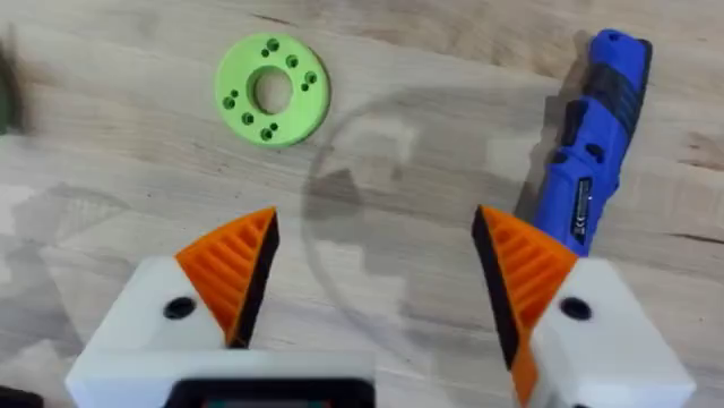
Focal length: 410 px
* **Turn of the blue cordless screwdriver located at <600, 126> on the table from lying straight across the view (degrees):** 74
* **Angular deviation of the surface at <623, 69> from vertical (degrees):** 78
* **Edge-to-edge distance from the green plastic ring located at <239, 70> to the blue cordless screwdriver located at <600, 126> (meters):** 0.18
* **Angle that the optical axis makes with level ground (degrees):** 80
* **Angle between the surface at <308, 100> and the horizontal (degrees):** 1
